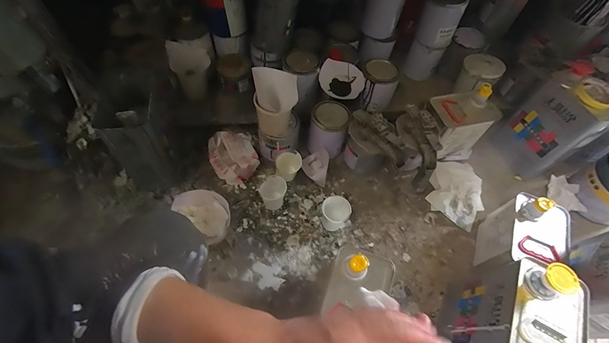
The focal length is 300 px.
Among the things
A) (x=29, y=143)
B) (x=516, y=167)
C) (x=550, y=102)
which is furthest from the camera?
(x=516, y=167)

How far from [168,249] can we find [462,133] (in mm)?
748

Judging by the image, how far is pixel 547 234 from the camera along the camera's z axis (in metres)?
0.64

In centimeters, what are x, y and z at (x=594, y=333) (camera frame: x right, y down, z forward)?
(55.8, 31.2, 57.6)

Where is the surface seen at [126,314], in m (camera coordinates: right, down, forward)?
(-0.161, 0.130, 0.272)

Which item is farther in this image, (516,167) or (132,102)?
(516,167)

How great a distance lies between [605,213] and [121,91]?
1249mm

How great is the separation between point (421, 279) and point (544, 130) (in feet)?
1.65

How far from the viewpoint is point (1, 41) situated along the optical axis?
0.45 meters

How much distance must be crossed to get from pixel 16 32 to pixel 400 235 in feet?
2.74

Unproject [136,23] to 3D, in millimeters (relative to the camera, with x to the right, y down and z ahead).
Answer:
(-463, -407, 826)

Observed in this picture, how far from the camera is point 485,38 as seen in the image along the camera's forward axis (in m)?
0.92

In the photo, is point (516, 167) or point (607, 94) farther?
point (516, 167)

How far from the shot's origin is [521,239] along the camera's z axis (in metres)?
0.62

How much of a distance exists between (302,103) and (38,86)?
576mm

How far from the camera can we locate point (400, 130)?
0.79 metres

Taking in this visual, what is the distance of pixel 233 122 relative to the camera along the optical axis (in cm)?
86.2

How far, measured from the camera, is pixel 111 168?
2.510 feet

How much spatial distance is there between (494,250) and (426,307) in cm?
20.0

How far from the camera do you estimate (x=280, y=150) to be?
775mm

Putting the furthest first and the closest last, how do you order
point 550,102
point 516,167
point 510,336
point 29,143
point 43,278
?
point 516,167 > point 550,102 > point 29,143 > point 510,336 > point 43,278

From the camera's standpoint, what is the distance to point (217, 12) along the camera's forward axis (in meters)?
0.79

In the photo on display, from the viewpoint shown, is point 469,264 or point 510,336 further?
point 469,264
